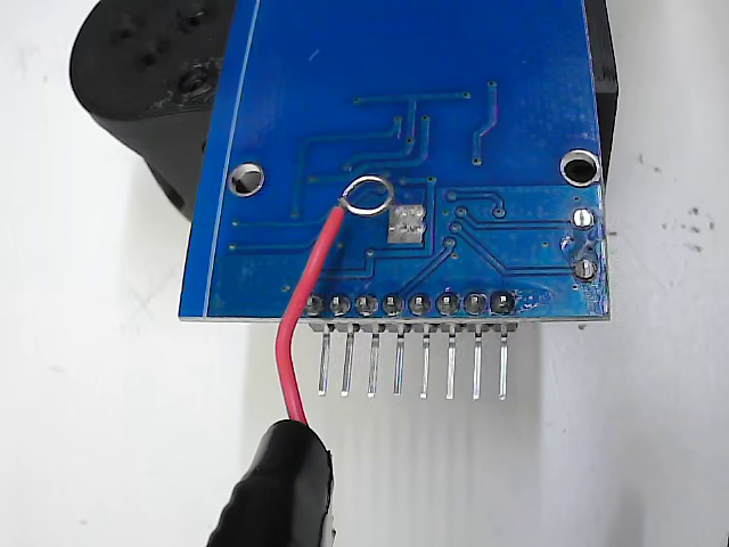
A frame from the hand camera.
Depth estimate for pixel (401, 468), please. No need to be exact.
about 214 millimetres
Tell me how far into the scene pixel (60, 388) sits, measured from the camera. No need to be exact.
about 248 millimetres
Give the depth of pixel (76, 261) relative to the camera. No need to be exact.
about 266 millimetres
